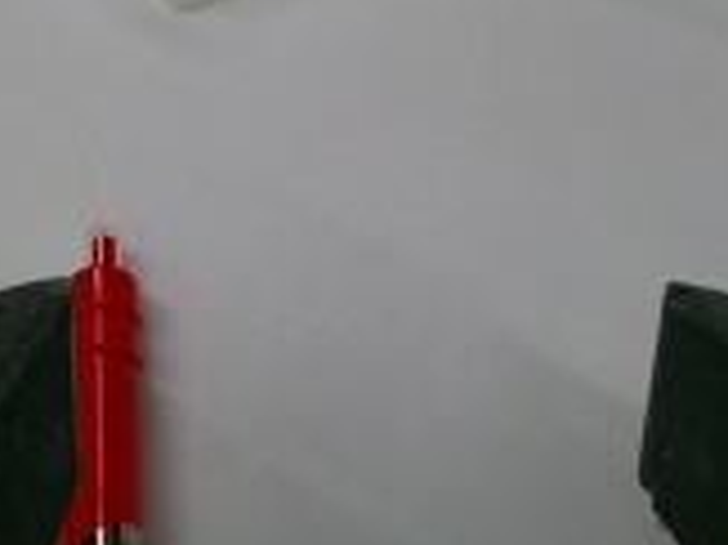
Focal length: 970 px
What's the straight distance from point (542, 2) over to point (364, 542)? Round it. Reply in plain English. -> In the real scene, point (542, 2) and point (364, 542) are separated by 12 cm, point to point.
In this picture, how far from the camera is the red pen at (104, 475)? Round it. Reply in plain English. -> The red pen at (104, 475) lies at roughly 13 cm from the camera.
dist the red pen at (104, 475) to point (707, 373)? Round it. Reply in plain English. -> The actual distance between the red pen at (104, 475) and point (707, 373) is close to 8 cm.
What distance separates point (364, 542) from the camera? Round it. Reply in plain English. -> From the lens, point (364, 542) is about 13 cm away.
What is the distance between the camera and point (542, 2)? Round it. Reply in plain English. -> The distance from the camera to point (542, 2) is 20 cm.
Depth check: is point (707, 373) in front of point (194, 542) from the camera's point of view? (Y/N) -> Y
